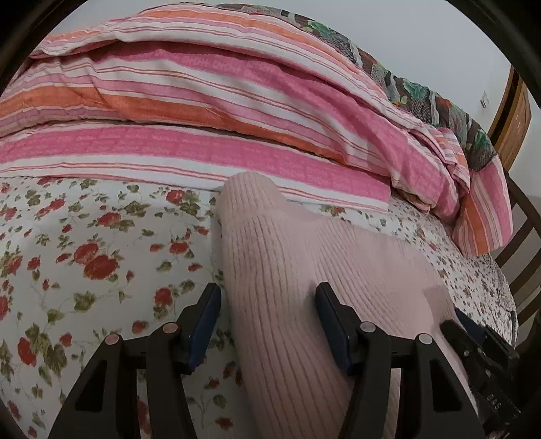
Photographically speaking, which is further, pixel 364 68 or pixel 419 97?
pixel 419 97

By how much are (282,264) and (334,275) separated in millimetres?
45

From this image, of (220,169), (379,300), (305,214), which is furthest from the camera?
(220,169)

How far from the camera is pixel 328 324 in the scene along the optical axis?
88 mm

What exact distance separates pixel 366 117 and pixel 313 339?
289 millimetres

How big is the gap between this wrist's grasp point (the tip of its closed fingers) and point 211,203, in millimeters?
99

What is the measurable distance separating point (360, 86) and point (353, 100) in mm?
30

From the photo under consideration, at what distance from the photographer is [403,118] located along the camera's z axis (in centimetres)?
26.2

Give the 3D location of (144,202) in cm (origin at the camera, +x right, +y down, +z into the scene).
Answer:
(-10.8, -2.8, 15.8)

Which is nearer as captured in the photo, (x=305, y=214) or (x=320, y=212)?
(x=305, y=214)

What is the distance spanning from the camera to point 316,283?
4.76 inches

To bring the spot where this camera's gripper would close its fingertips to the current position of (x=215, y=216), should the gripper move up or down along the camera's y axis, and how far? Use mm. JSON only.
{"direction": "up", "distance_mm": 50}

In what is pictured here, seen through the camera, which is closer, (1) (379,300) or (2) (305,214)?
(1) (379,300)

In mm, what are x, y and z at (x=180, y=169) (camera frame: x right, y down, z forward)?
(-88, -66, 190)

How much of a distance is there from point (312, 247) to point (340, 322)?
0.075m

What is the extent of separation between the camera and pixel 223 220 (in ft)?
0.479

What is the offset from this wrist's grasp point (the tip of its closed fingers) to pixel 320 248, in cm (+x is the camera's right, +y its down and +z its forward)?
(4.0, -2.4, 2.1)

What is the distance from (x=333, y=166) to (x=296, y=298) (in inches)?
9.78

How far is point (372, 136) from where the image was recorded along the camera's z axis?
252mm

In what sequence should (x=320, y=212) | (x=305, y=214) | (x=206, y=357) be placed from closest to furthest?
(x=206, y=357), (x=305, y=214), (x=320, y=212)

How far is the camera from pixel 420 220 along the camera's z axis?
1.181ft

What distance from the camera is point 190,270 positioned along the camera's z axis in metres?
0.131

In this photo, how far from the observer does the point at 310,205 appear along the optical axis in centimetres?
23.5

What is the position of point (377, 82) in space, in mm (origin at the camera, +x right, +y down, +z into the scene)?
(242, -333, 317)

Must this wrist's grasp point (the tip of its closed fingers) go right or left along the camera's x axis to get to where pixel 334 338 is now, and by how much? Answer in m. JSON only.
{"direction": "right", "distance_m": 0.029}

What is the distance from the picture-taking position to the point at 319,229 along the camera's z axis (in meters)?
0.169

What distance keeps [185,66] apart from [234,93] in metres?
0.072
